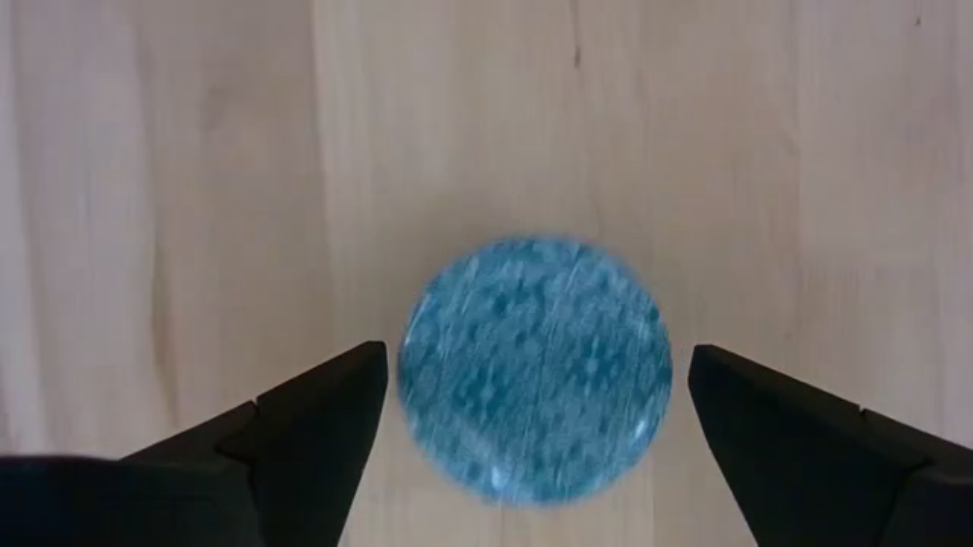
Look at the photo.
the blue disc depth (cm)	10.8
